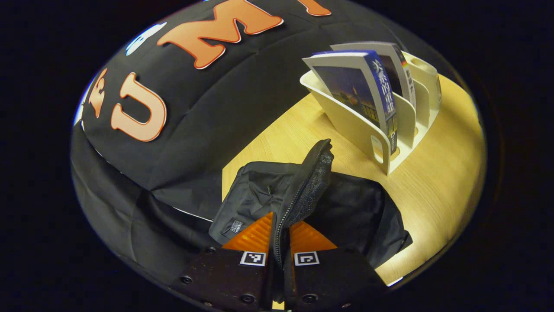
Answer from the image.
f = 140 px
[INFO] the blue book seen at 357,87 observed depth: 16.2 cm
[INFO] the point at 198,102 observed depth: 44.0 cm
[INFO] the point at 285,102 observed depth: 57.2 cm
[INFO] the point at 355,131 observed depth: 24.1 cm
